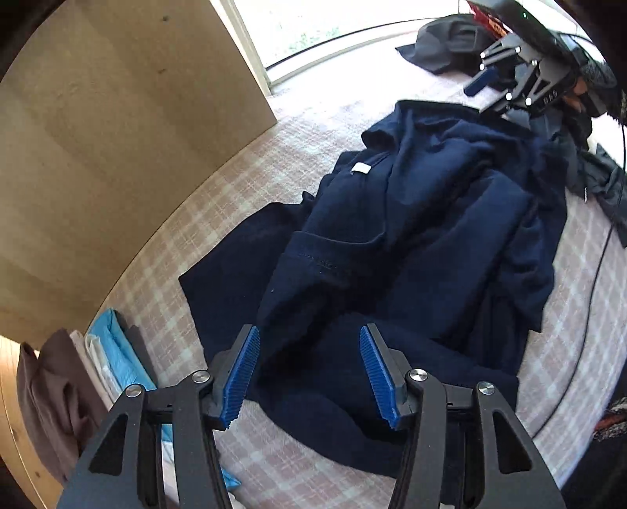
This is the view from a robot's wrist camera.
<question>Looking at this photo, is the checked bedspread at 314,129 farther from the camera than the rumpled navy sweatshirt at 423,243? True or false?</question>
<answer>True.</answer>
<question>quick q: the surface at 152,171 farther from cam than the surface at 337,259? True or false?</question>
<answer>True.</answer>
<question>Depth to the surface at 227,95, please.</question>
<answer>0.21 m.</answer>
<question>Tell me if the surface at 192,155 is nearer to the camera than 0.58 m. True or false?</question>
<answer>True.</answer>
